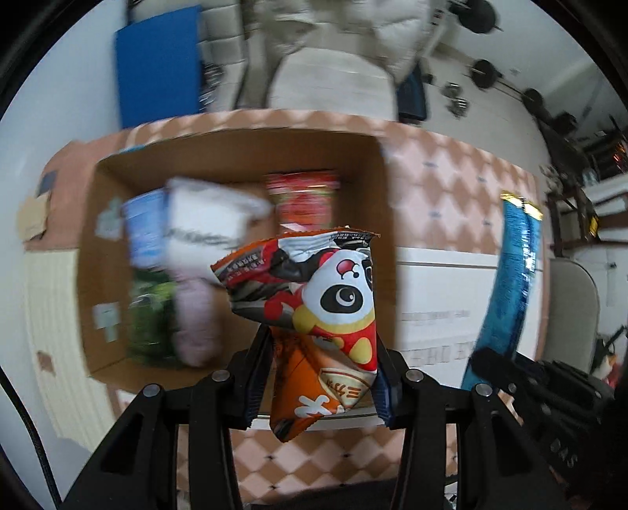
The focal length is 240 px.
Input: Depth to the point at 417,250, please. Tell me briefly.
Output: Approximately 36.2cm.
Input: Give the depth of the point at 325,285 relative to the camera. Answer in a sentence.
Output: The camera is 7.9cm from the point at 325,285.
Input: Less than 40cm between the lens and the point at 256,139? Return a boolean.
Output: true
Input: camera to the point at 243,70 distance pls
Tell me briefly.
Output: 65.1cm.
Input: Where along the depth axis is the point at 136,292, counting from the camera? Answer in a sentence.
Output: I'd estimate 25.6cm.
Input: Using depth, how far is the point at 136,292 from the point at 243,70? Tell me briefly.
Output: Straight line: 87.5cm.
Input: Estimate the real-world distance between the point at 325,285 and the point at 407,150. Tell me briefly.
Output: Looks like 39.0cm.
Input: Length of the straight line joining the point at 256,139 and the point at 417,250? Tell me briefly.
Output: Close to 28.8cm.
